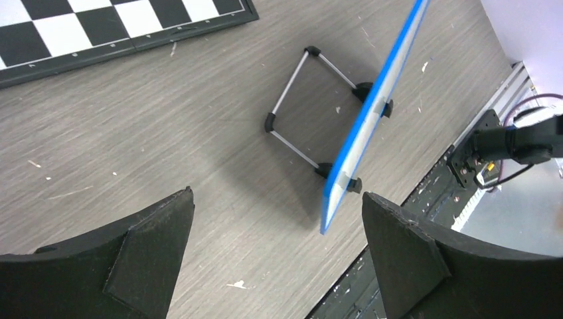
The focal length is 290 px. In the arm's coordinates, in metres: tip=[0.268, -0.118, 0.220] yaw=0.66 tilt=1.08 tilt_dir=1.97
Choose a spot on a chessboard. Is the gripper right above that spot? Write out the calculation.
Chessboard: at (61, 34)
Spot straight below the gripper: (202, 200)
Offset right in the picture ≈ -0.145 m
Offset up in the picture ≈ 0.156 m
Picture right, in the arm's axes = (cos(yaw), sin(yaw)) = (cos(0.66), sin(0.66)) = (0.790, 0.613)
Picture up, in the arm's axes = (-sin(yaw), cos(yaw)) = (-0.613, 0.790)
Move = offset right × picture right + offset up × picture up = -0.145 × (0.790, 0.613) + 0.156 × (-0.613, 0.790) = (-0.210, 0.034) m
New position = tip + move = (0.268, -0.118) + (-0.210, 0.034) = (0.058, -0.084) m
Length of the move = √((-0.210)² + 0.034²) = 0.213 m
Lined up (within 0.02 m)? 0.213 ≥ 0.02, so no
